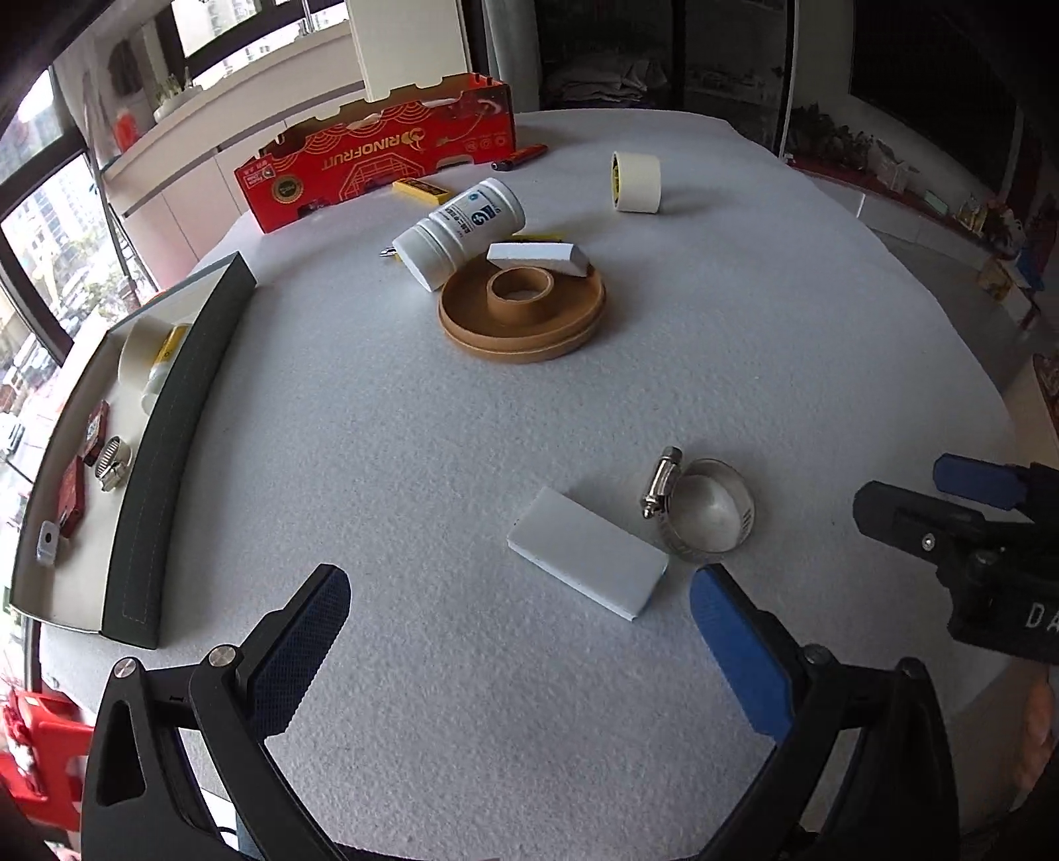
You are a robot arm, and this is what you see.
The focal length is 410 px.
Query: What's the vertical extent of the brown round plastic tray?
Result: Approximately 17 millimeters.
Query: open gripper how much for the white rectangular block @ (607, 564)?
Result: Approximately 24 millimeters.
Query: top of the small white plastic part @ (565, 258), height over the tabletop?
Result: Approximately 32 millimeters.
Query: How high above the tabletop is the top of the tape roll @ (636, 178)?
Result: Approximately 45 millimeters.
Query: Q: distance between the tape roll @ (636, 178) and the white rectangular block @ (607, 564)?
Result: Approximately 249 millimeters.
